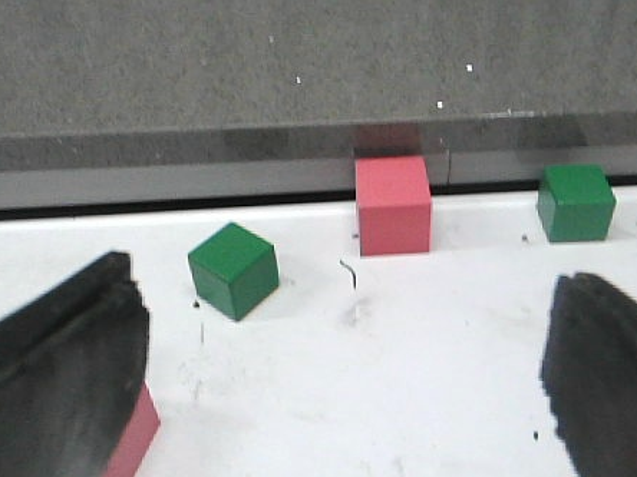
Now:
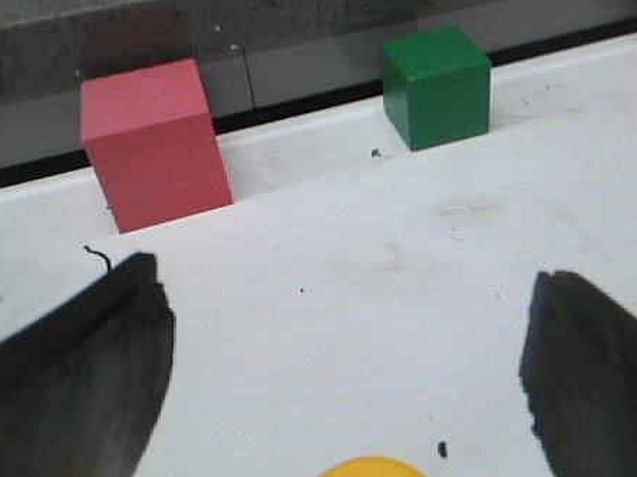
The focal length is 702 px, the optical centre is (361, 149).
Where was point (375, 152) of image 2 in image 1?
[524, 237]
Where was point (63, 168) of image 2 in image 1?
[324, 199]
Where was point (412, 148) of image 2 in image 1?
[550, 240]
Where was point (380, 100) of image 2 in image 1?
[534, 197]
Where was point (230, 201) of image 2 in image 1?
[427, 251]
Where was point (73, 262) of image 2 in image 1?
[334, 269]
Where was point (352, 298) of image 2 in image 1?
[497, 336]
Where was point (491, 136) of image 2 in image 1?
[606, 245]
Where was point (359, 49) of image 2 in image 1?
[528, 163]
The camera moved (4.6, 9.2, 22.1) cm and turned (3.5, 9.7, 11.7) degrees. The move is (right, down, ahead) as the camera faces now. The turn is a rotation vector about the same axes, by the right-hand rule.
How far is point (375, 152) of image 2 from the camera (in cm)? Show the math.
Same point in image 1: (524, 237)
Lens distortion: small
Without the rotation = (524, 237) rotated by (-3.5, -9.7, -11.7) degrees = (422, 255)
Shift in y = 255 - 152 = 103 px
Pixels from centre = 255 - 149 = 106 px
Depth = (focal length * move down - pixels from centre * move ahead) / shift = (702 * 9.2 - 106 * 22.1) / 103 = (6458.4 - 2342.6) / 103 = 4115.8 / 103 = 40.0 cm
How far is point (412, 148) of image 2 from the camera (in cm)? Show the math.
Same point in image 1: (550, 240)
Lens distortion: small
Without the rotation = (550, 240) rotated by (-3.5, -9.7, -11.7) degrees = (447, 253)
Shift in y = 253 - 148 = 105 px
Pixels from centre = 253 - 149 = 104 px
Depth = (focal length * move down - pixels from centre * move ahead) / shift = (702 * 9.2 - 104 * 22.1) / 105 = (6458.4 - 2298.4) / 105 = 4160 / 105 = 39.6 cm
